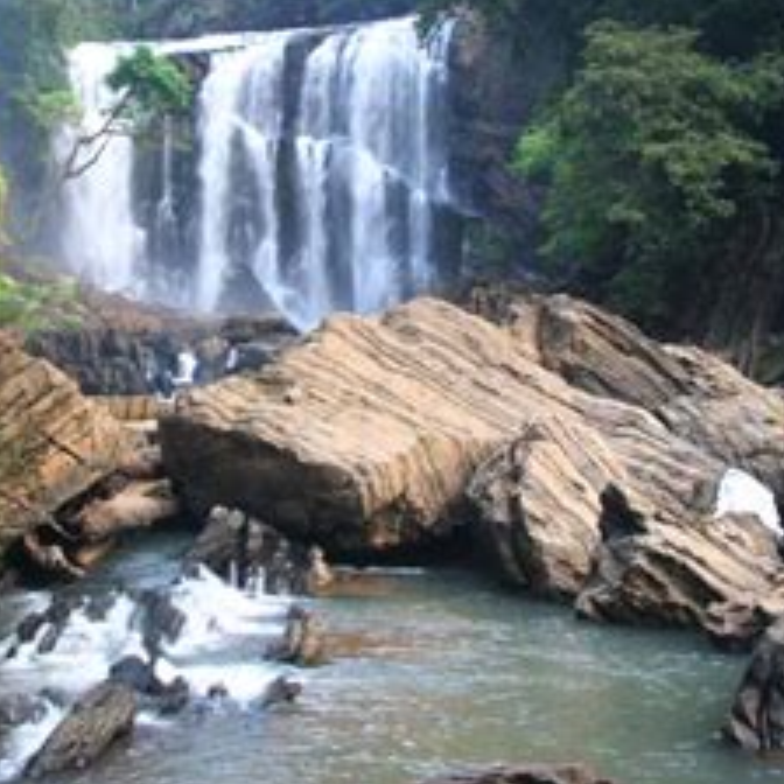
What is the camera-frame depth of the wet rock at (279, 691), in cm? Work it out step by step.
Edges: (255, 699), (303, 692)
True size across the view ≈ 35.7 cm
Size in pixels = √((303 - 255)² + (699 - 692)²) = 49 px
Focal length ≈ 1490 px
Distance from the camera = focal length · true size / size in pixels = 1490 · 35.7 / 49 = 1085.6 cm
